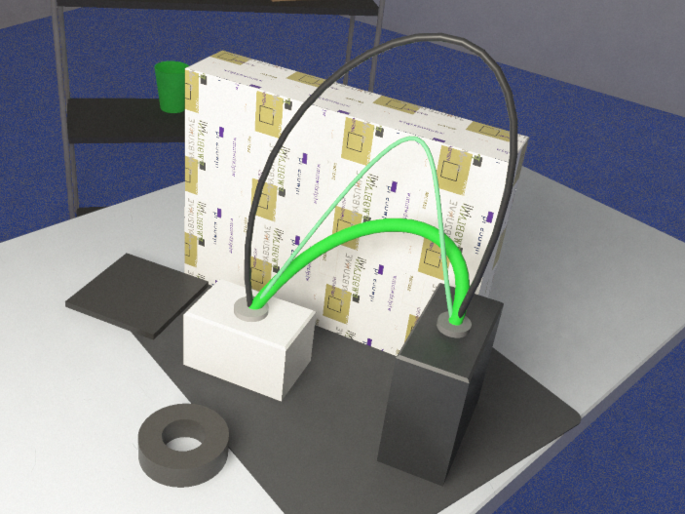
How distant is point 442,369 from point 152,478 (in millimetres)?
223

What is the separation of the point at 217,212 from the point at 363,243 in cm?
14.5

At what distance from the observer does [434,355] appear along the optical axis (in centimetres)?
57.7

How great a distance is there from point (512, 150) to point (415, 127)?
0.122 metres

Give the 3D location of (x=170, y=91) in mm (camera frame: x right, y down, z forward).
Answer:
(-410, -394, 1968)

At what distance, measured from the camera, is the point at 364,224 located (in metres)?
0.634

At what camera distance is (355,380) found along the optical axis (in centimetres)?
70.6

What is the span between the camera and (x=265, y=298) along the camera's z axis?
671 mm

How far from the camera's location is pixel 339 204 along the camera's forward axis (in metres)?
0.688

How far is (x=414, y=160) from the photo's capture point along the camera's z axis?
25.10 inches

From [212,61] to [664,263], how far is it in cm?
54.9

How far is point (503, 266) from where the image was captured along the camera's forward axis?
88.5cm

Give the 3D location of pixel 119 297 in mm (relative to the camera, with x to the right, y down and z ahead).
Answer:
(-204, 37, 757)

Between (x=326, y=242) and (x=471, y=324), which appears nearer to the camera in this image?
(x=471, y=324)

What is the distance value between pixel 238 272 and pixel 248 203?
78mm

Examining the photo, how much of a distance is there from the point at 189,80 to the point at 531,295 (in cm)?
40.3

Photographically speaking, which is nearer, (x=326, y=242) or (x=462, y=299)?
(x=462, y=299)

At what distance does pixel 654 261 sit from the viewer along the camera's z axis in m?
0.927

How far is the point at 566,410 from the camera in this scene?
70.4 centimetres

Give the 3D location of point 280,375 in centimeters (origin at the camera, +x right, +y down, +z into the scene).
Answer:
(-5.0, 9.4, 65.9)
